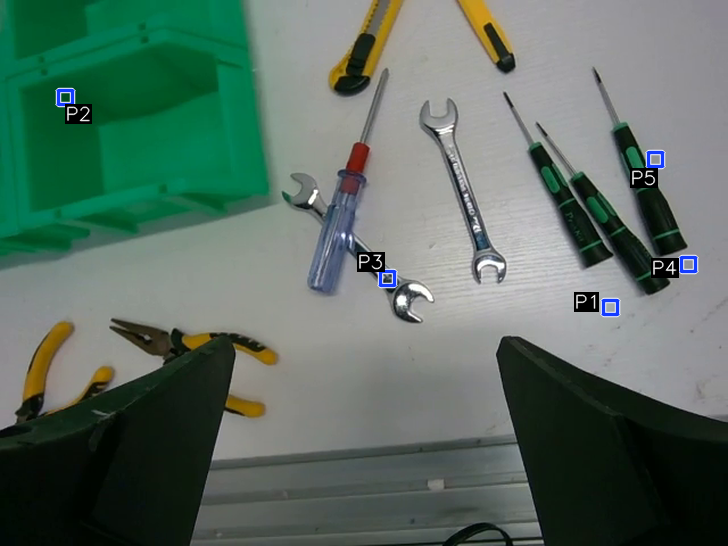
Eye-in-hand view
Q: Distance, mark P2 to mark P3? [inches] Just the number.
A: 11.7
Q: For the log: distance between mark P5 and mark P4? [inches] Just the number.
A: 3.0
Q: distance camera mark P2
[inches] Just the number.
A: 14.0
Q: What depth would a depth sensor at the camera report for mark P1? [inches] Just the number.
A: 12.3
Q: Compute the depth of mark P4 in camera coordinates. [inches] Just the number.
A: 11.9
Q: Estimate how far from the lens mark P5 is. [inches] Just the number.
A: 12.3
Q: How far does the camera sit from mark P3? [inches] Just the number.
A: 13.5
